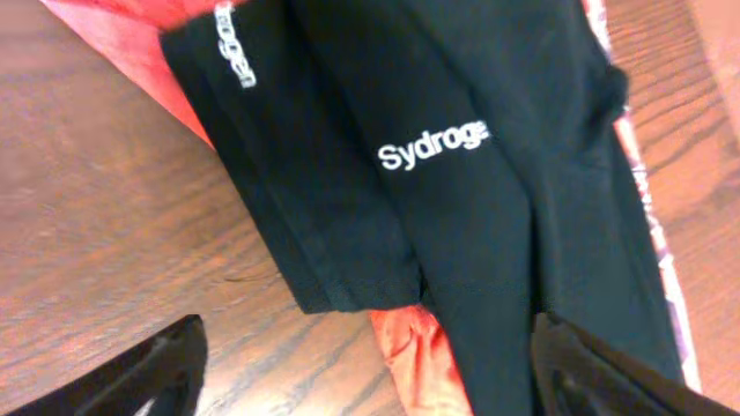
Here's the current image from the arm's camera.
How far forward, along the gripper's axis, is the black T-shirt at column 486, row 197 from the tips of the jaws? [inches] 3.5
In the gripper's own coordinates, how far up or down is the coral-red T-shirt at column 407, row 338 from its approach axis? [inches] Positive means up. -2.6
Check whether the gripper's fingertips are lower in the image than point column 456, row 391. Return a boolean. False
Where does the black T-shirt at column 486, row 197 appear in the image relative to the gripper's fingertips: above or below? Above
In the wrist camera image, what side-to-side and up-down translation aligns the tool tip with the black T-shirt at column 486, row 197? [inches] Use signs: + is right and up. [2.2, 0.1]
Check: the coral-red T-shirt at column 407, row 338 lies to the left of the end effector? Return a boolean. False
